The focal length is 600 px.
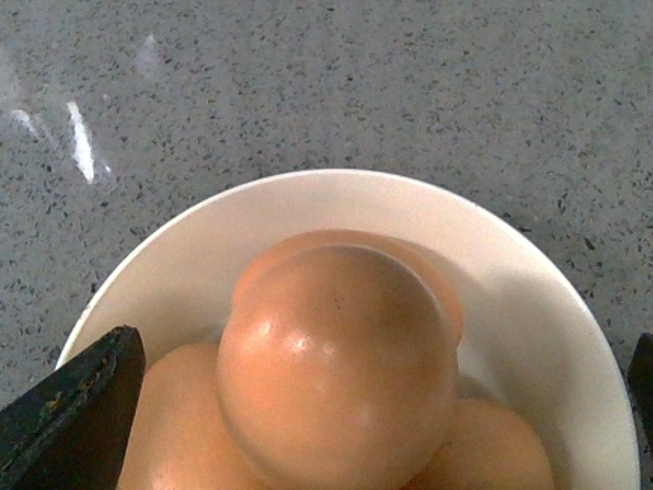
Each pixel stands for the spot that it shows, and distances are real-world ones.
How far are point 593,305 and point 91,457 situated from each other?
0.495ft

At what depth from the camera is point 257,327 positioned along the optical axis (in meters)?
0.10

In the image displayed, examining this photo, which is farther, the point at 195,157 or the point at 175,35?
the point at 175,35

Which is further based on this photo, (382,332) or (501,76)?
(501,76)

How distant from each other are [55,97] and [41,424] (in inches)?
7.38

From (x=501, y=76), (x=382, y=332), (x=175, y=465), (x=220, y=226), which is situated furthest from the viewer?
(x=501, y=76)

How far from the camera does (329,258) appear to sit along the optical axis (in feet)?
0.32

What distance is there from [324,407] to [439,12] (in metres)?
0.21

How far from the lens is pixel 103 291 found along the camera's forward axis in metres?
0.13

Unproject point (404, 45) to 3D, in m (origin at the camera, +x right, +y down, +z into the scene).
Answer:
(0.032, -0.082, 0.244)

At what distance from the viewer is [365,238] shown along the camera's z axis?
0.14 meters

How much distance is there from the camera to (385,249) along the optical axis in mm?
143

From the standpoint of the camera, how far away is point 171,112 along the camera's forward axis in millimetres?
224

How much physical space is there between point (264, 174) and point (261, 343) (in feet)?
0.40

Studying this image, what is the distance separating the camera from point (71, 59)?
24.0 cm

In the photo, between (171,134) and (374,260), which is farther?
(171,134)

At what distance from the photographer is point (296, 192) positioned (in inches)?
5.79

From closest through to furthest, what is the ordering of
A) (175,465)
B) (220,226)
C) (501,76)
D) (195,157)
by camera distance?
(175,465) < (220,226) < (195,157) < (501,76)

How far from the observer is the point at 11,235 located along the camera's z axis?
19.6 cm

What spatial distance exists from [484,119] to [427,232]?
9.4 centimetres

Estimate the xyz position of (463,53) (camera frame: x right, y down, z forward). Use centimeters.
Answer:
(5.6, -7.8, 24.1)

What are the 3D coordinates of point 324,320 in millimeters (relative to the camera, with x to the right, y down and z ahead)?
(0, 11, 90)

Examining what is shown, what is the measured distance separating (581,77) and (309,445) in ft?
0.65
